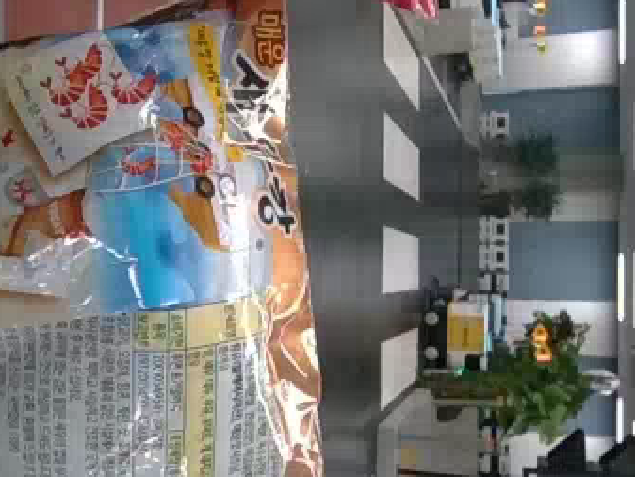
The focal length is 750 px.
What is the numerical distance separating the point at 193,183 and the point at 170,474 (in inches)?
2.88

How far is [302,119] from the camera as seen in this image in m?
3.907

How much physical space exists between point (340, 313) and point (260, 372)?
431.6 centimetres

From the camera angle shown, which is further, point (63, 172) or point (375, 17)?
point (375, 17)

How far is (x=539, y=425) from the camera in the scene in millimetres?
6843

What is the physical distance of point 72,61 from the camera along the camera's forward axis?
17.6 cm

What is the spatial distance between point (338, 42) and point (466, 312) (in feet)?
11.022

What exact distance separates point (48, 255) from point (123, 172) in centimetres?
2.6

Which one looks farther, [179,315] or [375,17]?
[375,17]

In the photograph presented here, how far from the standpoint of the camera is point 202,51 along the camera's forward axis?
19.0cm

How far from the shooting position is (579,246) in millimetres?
7645

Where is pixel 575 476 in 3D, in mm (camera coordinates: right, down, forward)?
(1725, 1605, 5114)

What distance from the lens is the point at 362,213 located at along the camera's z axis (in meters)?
4.900

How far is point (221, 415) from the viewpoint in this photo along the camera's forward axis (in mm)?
187

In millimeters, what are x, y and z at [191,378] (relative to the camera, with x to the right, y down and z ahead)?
(-31, 35, 181)

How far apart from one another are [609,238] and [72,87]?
7917mm

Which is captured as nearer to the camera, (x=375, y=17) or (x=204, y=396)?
(x=204, y=396)

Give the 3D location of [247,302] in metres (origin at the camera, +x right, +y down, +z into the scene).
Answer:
(-0.018, 0.016, 0.189)

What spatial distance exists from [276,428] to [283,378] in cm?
1.4

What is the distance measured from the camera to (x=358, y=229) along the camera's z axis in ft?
15.927

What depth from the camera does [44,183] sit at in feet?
0.553
